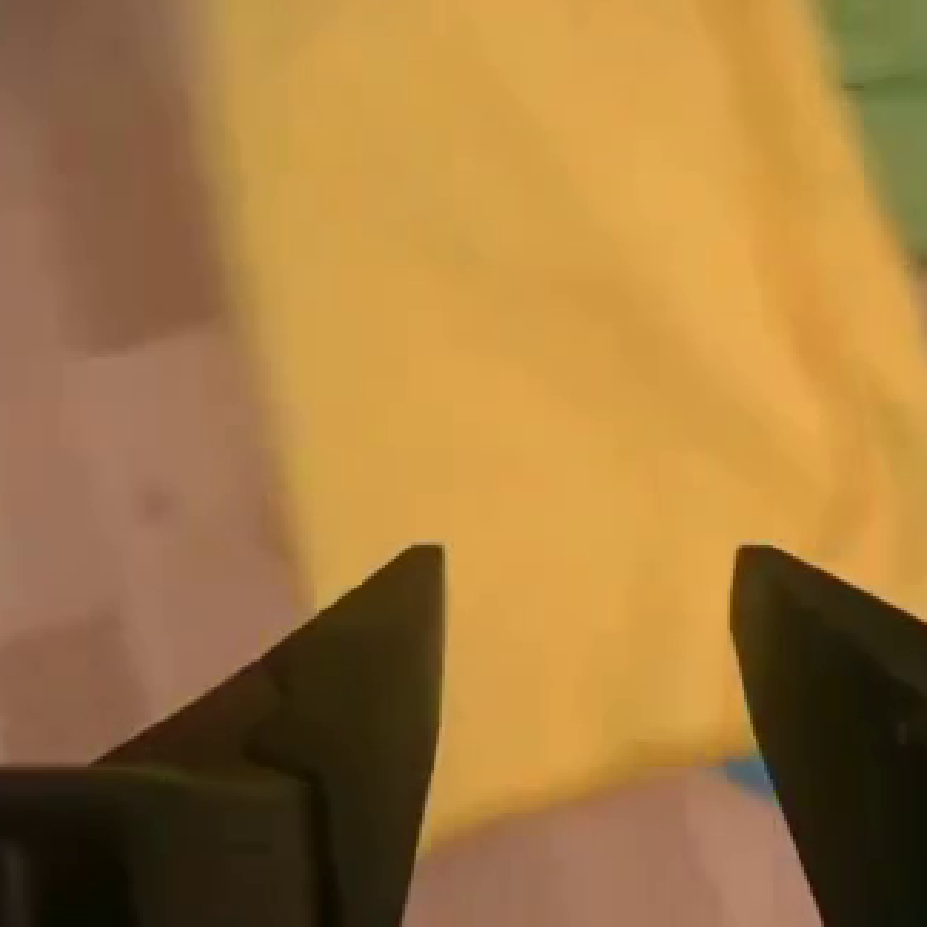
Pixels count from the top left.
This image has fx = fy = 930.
The approach depth from the fingertips to the yellow cloth located at column 546, row 329 is about 18.1 cm.
